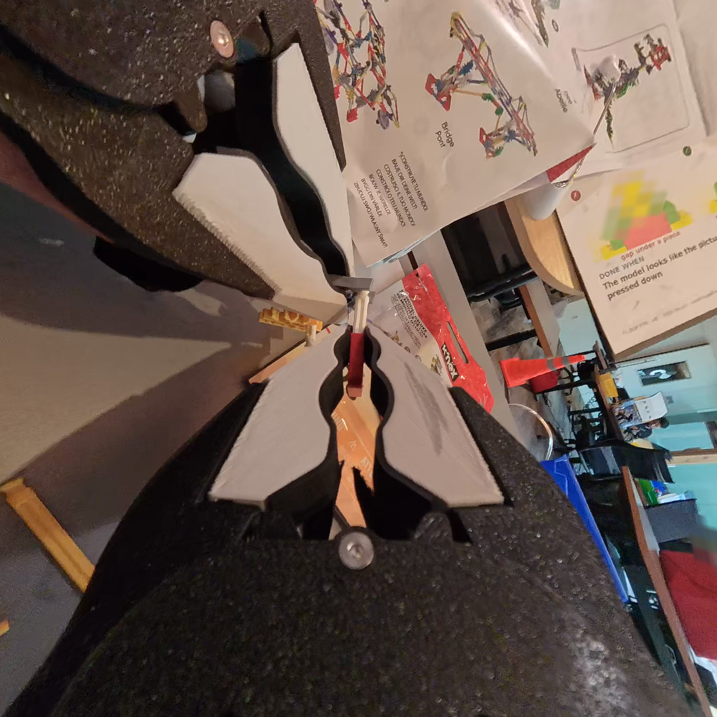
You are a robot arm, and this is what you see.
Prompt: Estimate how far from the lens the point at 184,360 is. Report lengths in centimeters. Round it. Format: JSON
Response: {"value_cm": 16}

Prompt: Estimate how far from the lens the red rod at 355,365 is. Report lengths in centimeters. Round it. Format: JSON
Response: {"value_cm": 13}

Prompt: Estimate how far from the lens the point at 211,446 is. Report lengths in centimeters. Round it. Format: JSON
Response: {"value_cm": 7}

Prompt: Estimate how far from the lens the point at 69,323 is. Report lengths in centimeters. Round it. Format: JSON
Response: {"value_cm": 13}

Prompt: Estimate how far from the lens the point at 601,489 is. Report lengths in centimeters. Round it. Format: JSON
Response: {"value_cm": 324}

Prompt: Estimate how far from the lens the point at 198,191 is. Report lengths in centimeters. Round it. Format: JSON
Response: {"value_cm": 7}

